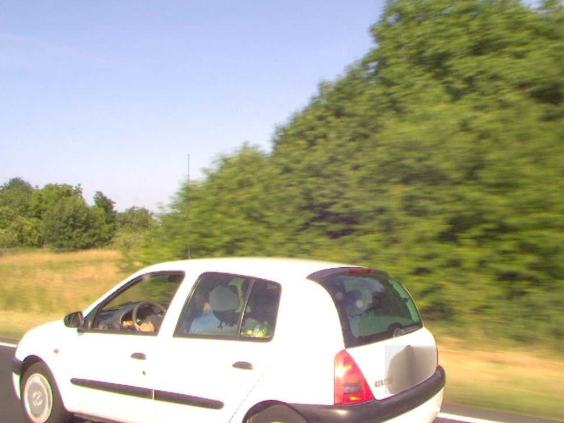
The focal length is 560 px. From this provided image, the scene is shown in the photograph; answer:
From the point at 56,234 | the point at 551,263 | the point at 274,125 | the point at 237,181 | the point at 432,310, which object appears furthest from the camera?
the point at 56,234

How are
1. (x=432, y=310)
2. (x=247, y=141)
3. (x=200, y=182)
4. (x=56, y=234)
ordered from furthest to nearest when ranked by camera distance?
(x=56, y=234)
(x=247, y=141)
(x=200, y=182)
(x=432, y=310)

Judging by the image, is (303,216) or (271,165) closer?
(303,216)

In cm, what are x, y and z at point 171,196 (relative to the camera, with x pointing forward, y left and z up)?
(1753, 335, 42)

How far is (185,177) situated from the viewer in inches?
683

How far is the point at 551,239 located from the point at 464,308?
2119 mm

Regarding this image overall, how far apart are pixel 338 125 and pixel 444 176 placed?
21.1ft

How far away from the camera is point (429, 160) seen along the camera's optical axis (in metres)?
12.5

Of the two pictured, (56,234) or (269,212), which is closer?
(269,212)

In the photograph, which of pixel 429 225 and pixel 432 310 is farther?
pixel 429 225

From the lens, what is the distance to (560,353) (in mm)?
9540

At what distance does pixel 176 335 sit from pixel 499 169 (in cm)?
941

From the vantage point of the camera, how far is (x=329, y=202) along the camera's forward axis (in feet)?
53.3

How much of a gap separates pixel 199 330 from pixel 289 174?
1454cm

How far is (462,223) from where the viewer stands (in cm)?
1212

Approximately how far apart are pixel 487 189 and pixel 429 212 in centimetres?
139

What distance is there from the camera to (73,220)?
203 feet

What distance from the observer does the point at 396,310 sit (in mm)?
3024

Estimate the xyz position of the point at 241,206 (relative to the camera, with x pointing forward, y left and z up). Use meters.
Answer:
(17.62, 1.25, 0.13)

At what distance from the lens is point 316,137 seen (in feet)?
68.5

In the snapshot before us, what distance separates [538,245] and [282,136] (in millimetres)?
13289

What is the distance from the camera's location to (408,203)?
480 inches

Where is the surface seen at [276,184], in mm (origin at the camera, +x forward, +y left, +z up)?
(16837, 141, 753)
